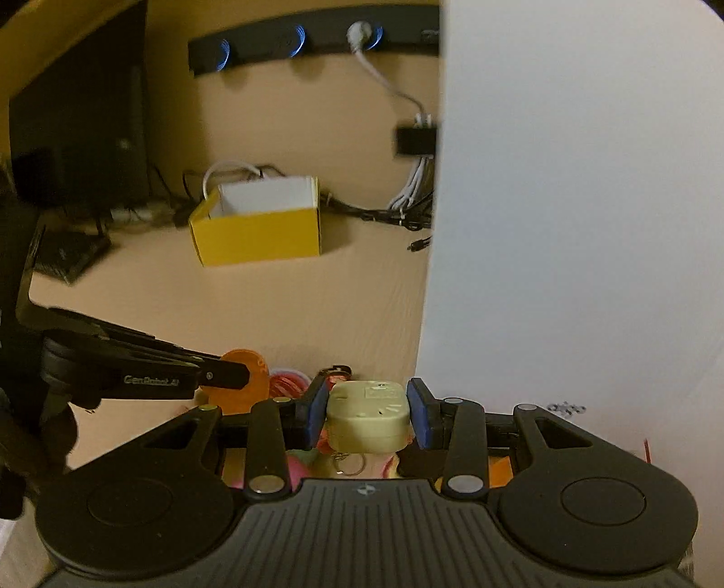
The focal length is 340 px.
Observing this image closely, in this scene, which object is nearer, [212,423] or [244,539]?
[244,539]

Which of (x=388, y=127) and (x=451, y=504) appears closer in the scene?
(x=451, y=504)

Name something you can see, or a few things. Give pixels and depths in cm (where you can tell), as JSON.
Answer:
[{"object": "yellow open box", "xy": [258, 231], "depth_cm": 41.8}, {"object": "cream plastic keychain toy", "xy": [366, 419], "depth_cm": 10.8}, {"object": "power strip", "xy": [317, 45]}]

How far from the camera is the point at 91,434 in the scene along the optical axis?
22.3 cm

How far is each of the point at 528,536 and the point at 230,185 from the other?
0.575 meters

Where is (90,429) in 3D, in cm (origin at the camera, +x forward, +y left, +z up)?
(22.6, 26.9, -11.3)

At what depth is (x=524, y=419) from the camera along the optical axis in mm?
81

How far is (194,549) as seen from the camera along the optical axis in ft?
0.121

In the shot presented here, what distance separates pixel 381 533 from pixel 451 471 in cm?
2.2

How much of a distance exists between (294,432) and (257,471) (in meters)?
0.031

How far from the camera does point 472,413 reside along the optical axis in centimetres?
8.7

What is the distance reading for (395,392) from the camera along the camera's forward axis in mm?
121

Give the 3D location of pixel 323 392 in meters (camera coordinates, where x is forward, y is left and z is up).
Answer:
(0.114, 0.016, -0.028)

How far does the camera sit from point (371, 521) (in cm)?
4.8

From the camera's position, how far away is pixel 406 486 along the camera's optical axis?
57mm

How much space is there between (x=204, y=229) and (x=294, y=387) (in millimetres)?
265

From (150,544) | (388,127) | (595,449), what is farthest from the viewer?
(388,127)

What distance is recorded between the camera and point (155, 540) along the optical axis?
0.036 metres
